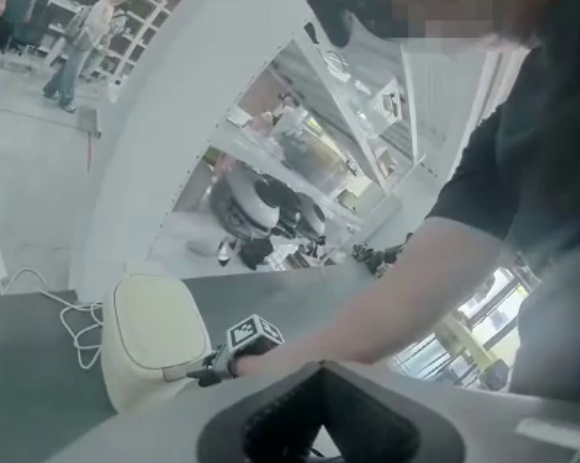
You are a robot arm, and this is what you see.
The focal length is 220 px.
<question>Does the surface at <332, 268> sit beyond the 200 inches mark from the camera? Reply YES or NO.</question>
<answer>NO</answer>
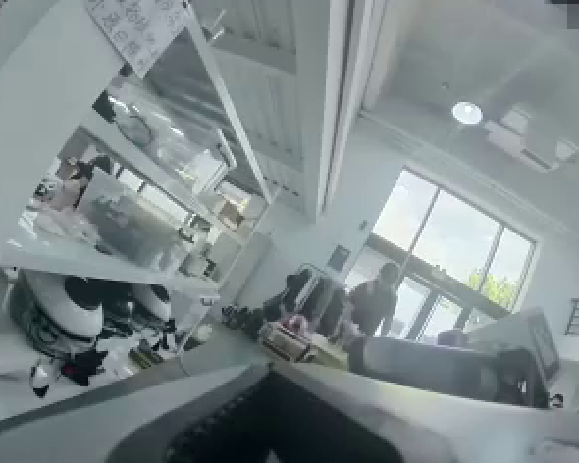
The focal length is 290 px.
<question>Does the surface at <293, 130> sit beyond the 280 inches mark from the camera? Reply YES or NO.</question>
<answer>NO</answer>
